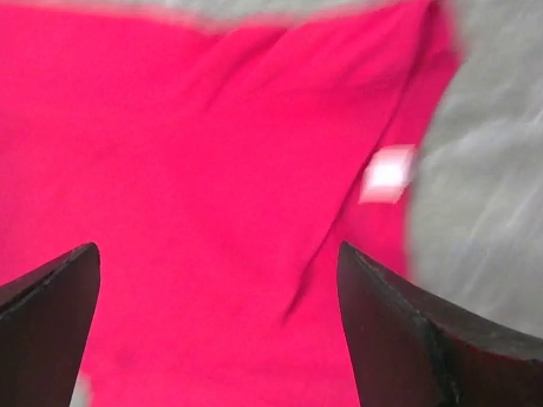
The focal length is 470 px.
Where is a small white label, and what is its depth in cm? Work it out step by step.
Pixel: (388, 172)
Edge pixels: (384, 202), (390, 146)
Apparent size = sqrt((390 - 384)^2 + (202 - 146)^2) = 56 px
Real size: about 3.9 cm
Depth = focal length * real size / apparent size = 470 * 3.9 / 56 = 32.7 cm
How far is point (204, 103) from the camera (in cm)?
34.9
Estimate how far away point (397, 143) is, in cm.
32.0
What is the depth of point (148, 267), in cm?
37.2
